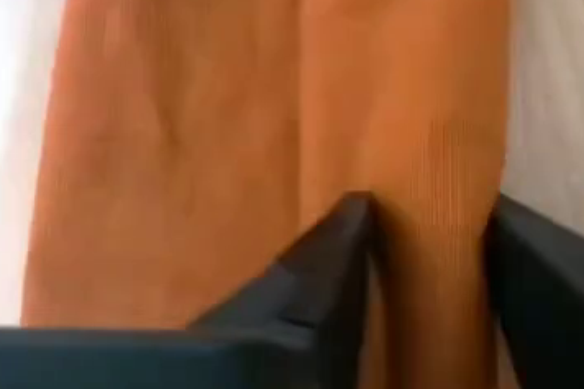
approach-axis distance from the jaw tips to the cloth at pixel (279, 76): 3.1 cm
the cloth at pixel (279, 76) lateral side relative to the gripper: left
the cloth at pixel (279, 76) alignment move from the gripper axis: 3.3 cm to the left, then 2.4 cm up
